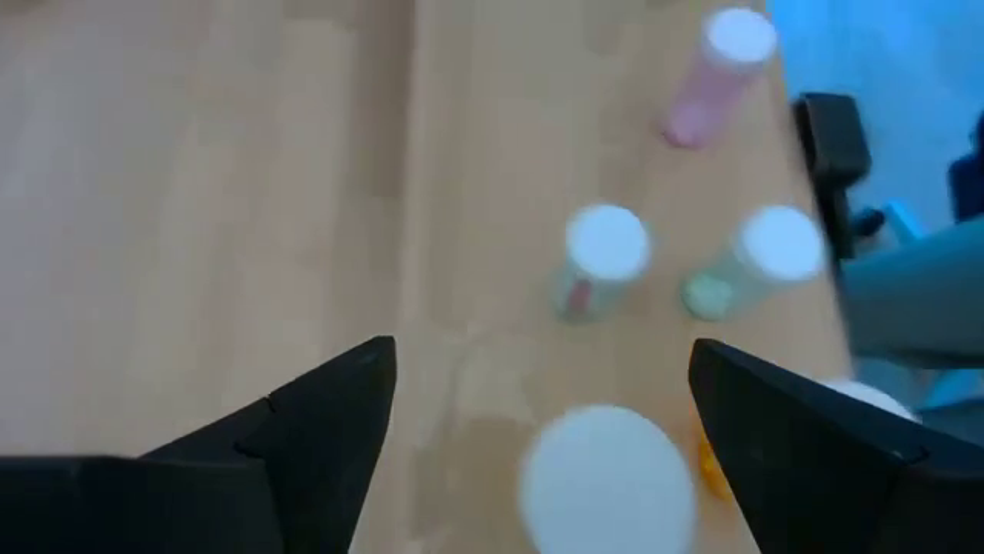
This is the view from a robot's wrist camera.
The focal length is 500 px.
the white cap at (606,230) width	1.1 inches
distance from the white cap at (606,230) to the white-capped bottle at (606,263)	0.5 inches
